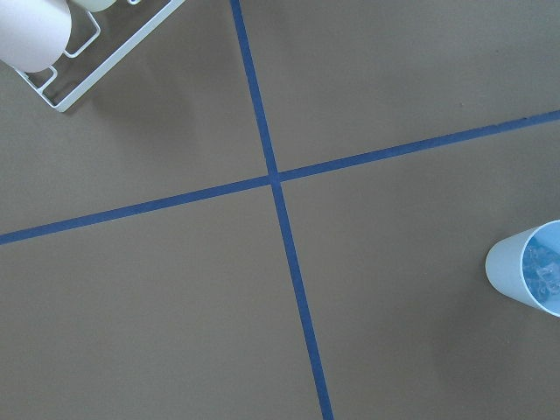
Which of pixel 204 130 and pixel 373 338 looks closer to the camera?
pixel 373 338

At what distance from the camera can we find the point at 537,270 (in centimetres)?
36.8

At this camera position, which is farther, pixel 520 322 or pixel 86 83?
pixel 86 83

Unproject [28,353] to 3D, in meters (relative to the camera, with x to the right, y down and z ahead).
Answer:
(-0.249, 0.139, 0.401)

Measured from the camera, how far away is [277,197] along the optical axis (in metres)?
0.412

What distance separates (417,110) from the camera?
16.47 inches

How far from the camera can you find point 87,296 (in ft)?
1.329

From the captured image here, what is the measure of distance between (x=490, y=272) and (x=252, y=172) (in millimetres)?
250

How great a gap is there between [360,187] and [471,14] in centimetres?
22.1

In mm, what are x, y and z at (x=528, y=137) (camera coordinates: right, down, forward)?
(252, -76, 412)

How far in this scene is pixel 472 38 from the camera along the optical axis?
0.426 metres

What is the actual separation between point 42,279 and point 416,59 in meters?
0.444

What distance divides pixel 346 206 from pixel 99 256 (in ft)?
0.833

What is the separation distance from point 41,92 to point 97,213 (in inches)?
5.58

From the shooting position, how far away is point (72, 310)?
0.404 metres

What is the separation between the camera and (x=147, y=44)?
433mm

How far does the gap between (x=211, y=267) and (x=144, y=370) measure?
11.8 centimetres

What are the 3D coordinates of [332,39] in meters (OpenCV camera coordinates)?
(0.055, -0.182, 0.429)

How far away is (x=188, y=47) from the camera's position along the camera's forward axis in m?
0.432

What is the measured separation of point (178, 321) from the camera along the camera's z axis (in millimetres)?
400

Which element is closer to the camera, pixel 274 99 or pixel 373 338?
pixel 373 338
